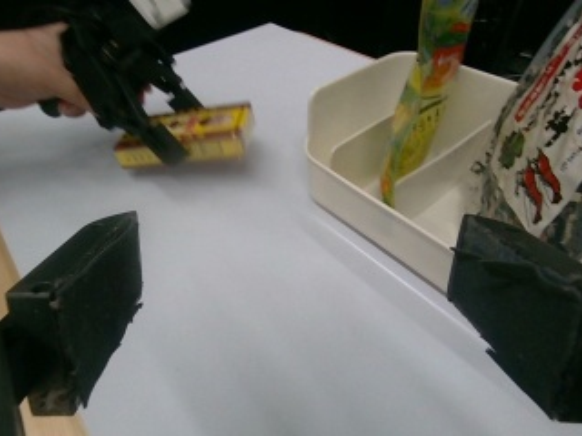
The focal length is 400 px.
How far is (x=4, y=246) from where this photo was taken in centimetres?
32.0

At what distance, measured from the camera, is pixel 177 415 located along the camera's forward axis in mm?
219

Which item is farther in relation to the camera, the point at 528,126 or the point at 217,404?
the point at 528,126

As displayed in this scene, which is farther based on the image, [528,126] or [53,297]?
[528,126]

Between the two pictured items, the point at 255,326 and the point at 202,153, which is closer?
the point at 255,326

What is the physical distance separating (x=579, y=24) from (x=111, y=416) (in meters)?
0.355

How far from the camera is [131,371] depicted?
0.236 m

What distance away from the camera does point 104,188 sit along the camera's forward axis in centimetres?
36.1

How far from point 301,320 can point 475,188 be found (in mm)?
173

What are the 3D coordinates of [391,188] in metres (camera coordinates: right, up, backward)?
(0.066, 0.020, -0.267)

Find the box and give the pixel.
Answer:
[184,135]

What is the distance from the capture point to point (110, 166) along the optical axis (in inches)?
15.19

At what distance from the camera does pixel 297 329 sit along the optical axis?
0.260 meters

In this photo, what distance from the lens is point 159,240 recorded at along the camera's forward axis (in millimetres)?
314

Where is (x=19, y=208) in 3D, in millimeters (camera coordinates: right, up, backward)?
(-249, 9, -340)

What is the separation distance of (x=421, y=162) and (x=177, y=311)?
20.6cm

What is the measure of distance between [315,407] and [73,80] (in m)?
0.296

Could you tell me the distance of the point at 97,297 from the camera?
0.070 m
